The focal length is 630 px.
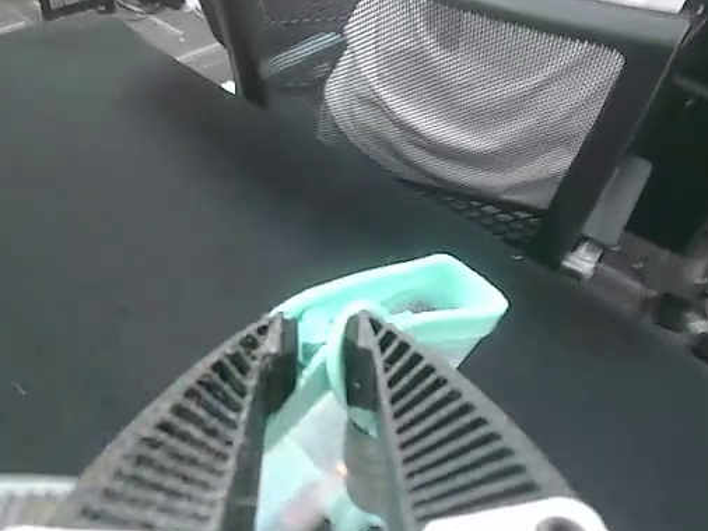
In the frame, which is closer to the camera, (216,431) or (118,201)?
(216,431)

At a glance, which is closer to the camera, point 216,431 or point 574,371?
point 216,431

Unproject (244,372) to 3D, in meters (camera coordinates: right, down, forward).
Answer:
(-0.020, 0.020, 0.117)

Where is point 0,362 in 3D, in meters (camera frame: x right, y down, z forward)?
(-0.183, 0.050, 0.341)

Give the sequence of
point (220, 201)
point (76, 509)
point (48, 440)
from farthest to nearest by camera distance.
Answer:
point (220, 201)
point (48, 440)
point (76, 509)

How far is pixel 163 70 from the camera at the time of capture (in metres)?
0.54

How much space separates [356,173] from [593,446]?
0.26 meters

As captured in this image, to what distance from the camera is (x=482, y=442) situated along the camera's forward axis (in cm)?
9.4

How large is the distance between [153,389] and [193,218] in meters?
0.13

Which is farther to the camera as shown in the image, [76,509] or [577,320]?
[577,320]

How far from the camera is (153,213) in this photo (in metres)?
0.43

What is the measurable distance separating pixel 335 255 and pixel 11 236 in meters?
0.20

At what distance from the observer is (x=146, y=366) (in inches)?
13.84

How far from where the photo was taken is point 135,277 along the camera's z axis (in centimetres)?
38.9

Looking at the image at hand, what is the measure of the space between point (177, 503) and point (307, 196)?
382mm

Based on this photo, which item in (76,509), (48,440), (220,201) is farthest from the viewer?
(220,201)

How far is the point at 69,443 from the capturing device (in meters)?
0.32

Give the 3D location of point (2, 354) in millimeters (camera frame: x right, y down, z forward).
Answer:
(-184, 47, 344)

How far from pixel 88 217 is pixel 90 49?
0.660ft

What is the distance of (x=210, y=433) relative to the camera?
98 mm

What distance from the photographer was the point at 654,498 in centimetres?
34.1

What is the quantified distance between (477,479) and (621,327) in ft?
1.21

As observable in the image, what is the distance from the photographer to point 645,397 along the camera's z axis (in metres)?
0.38
